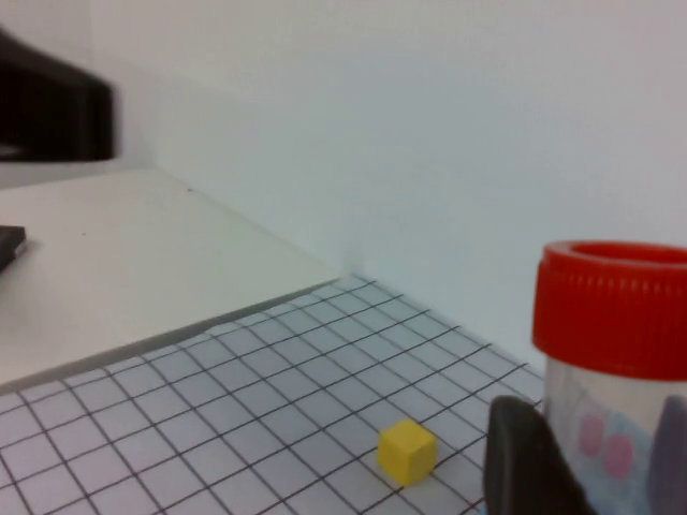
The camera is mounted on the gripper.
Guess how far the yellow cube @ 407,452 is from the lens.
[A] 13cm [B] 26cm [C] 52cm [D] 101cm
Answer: [C] 52cm
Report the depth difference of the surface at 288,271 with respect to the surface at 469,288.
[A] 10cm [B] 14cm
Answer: [B] 14cm
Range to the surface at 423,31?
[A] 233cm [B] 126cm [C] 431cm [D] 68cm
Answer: [D] 68cm
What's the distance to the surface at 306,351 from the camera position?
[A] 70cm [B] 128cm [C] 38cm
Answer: [A] 70cm
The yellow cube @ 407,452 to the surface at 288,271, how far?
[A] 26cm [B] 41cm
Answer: [B] 41cm
